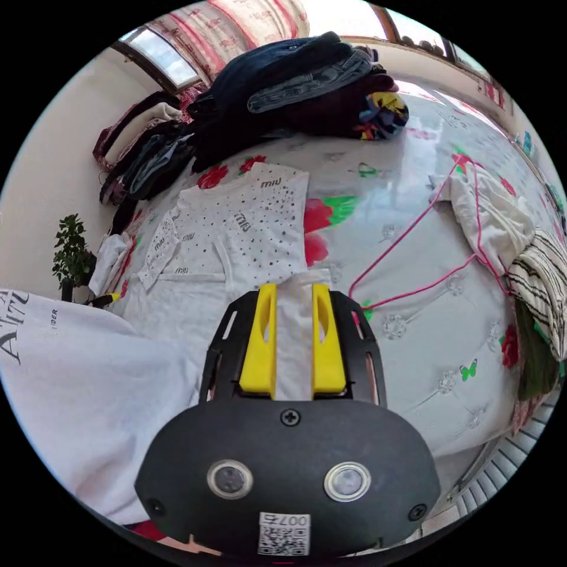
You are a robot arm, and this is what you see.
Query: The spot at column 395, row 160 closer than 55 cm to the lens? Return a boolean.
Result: True
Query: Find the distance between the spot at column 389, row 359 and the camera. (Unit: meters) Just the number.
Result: 0.208
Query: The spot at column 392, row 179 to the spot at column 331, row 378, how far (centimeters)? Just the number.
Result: 42.3
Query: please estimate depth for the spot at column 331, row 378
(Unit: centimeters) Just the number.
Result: 6.1
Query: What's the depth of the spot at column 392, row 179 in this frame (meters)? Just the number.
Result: 0.278
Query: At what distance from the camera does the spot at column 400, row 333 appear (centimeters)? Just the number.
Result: 21.3
